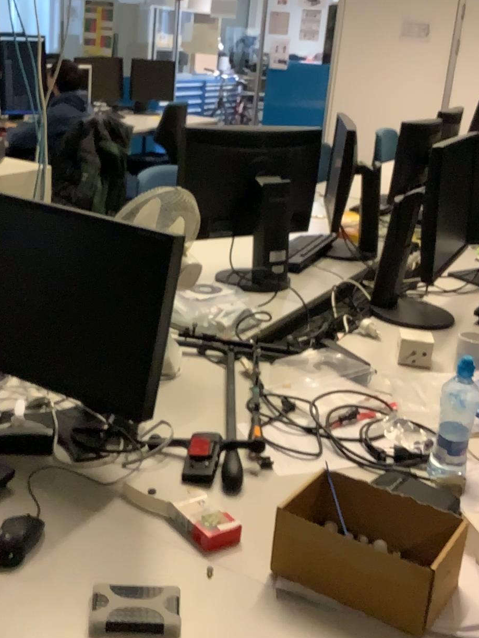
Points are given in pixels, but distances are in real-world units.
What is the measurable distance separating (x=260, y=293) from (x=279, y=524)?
126 centimetres

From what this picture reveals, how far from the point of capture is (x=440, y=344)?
2.29 m

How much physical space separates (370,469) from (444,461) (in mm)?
153

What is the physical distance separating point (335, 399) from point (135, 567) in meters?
0.76

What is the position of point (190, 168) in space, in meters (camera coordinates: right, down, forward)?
(-0.15, -0.47, 2.57)

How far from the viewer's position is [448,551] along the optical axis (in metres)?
1.25

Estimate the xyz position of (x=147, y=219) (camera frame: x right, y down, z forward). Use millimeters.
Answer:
(-193, -209, 1739)

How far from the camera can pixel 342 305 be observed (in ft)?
8.36

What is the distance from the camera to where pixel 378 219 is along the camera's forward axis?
10.3ft

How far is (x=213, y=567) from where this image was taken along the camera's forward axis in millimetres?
1266

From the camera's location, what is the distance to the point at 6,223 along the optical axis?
1580 mm

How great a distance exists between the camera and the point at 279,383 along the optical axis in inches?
75.9

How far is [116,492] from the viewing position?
143 centimetres

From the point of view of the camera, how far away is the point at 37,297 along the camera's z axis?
5.13 ft

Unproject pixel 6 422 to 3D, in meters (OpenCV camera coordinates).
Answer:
(-0.45, 0.20, 1.61)
